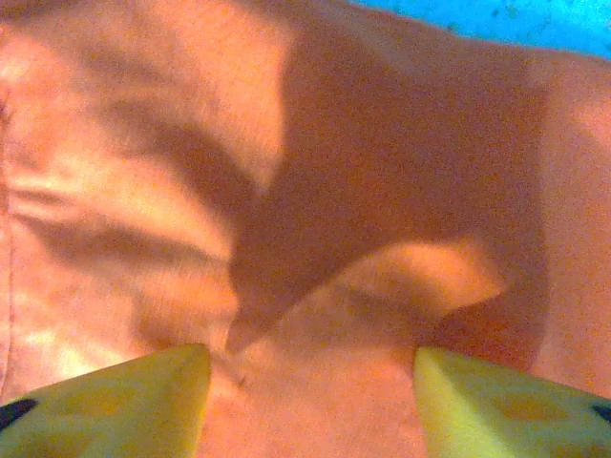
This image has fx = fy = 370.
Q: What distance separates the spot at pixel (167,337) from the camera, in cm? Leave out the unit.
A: 9.9
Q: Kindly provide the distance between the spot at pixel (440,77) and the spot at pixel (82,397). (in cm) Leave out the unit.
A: 9.8
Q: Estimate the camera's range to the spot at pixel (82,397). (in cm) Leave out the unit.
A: 6.7
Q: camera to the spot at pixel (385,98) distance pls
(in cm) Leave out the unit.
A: 8.5
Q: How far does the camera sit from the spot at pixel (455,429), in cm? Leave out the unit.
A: 6.8
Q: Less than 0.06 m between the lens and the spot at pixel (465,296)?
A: no
